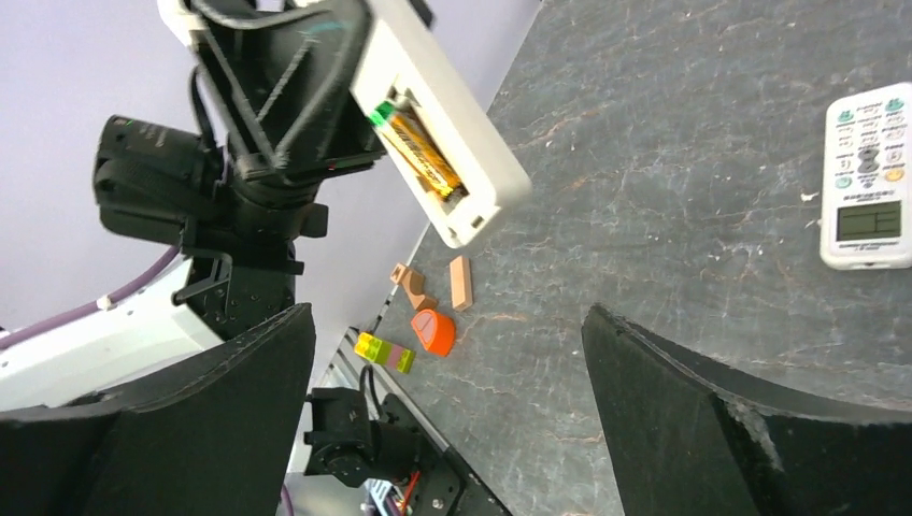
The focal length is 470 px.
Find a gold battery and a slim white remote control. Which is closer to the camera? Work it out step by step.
Gold battery: at (397, 123), depth ≈ 16.5 cm
Slim white remote control: at (866, 217), depth ≈ 29.8 cm
Compare the depths: 16.5 < 29.8
Closer to the camera: gold battery
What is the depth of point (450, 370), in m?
0.578
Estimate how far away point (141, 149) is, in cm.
26.2
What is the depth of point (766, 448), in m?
0.063
